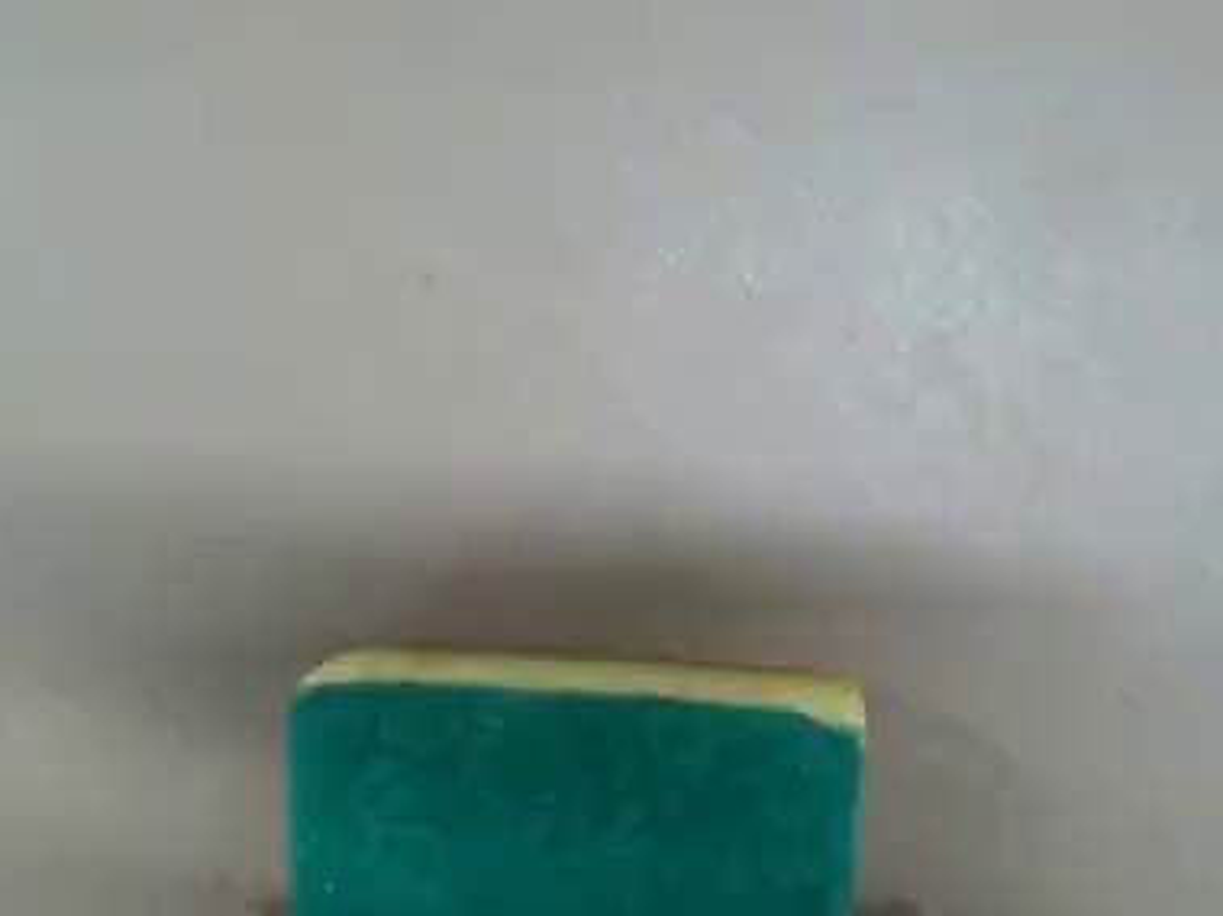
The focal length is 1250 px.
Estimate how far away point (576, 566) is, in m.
0.166
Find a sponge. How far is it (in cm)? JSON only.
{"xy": [576, 866], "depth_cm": 14.1}
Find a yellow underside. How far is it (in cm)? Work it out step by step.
Location: (834, 701)
Edge pixels: (329, 663), (863, 704)
Span in pixels = √((863 - 329)² + (704 - 663)²) = 536 px
Actual span ≈ 6.4 cm
Depth = focal length × actual span / span in pixels = 1250 × 6.4 / 536 = 14.9 cm
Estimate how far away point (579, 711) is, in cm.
14.0
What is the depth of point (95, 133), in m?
0.165
